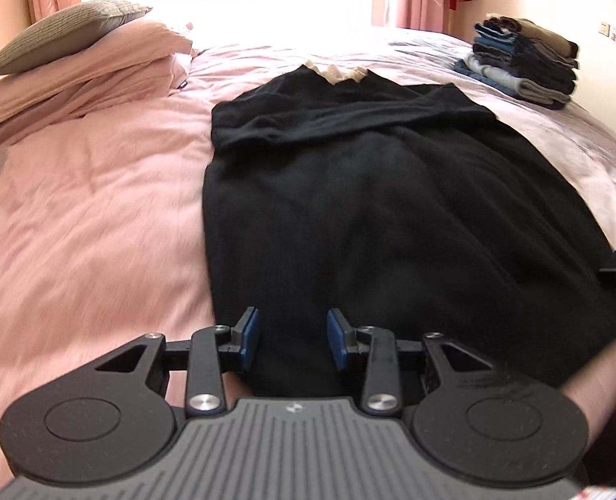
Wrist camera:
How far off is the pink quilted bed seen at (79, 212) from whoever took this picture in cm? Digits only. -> 22.3
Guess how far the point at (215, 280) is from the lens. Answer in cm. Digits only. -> 18.3
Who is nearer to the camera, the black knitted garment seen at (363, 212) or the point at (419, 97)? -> black knitted garment seen at (363, 212)
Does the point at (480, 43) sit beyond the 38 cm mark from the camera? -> yep
